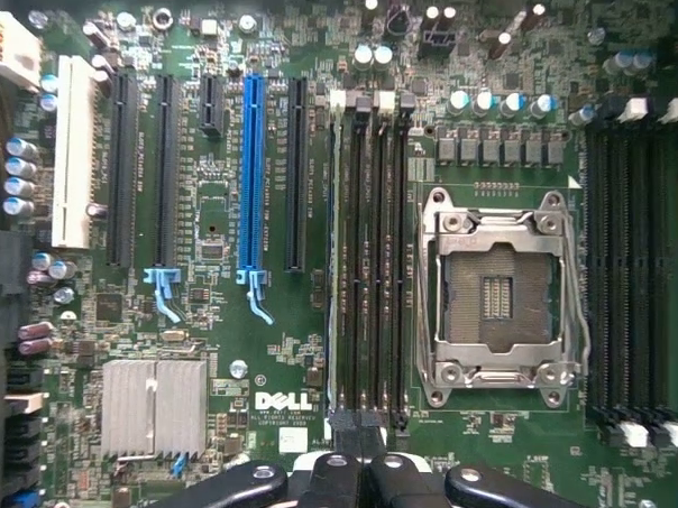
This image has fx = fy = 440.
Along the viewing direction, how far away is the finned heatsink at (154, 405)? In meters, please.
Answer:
About 0.199 m
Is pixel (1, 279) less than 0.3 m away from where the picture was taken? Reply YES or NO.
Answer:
YES
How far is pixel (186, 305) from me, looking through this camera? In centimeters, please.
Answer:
About 21.0 cm
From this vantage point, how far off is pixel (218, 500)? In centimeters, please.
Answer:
About 7.8 cm
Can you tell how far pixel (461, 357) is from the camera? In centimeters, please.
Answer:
About 20.7 cm
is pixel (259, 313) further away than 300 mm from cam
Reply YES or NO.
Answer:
NO
